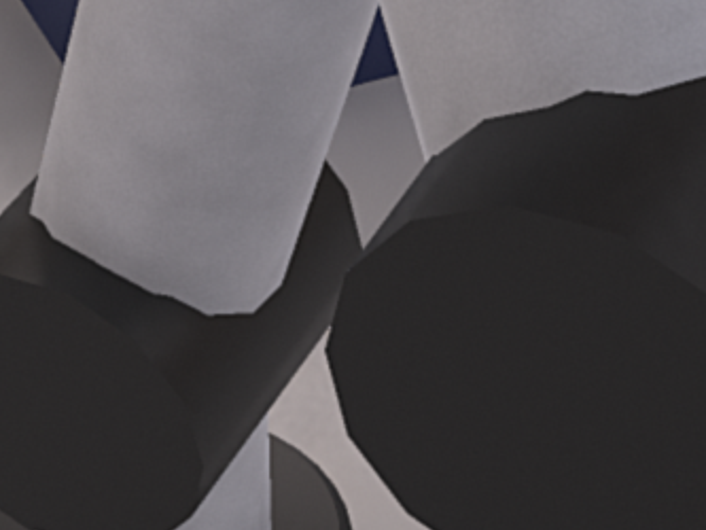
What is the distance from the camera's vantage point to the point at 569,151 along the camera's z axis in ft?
1.345

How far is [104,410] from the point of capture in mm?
592

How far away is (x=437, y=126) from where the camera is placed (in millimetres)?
443

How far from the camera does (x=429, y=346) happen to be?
42.4 centimetres

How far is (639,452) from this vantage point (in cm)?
41.7
